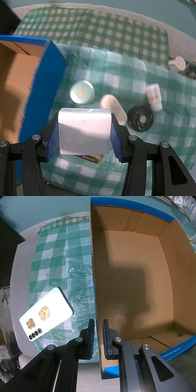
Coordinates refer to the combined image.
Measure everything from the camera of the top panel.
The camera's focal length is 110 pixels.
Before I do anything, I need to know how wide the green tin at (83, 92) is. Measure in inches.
Roughly 1.7 in.

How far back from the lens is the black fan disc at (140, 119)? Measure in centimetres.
That's 20.5 cm.

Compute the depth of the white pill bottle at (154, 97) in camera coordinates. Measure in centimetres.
Roughly 20.7 cm.

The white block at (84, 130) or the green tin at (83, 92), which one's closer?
The white block, by the look of it.

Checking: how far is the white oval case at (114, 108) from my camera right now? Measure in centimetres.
Depth: 21.9 cm.

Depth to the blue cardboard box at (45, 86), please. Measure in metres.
The blue cardboard box at (45, 86) sits about 0.198 m away.

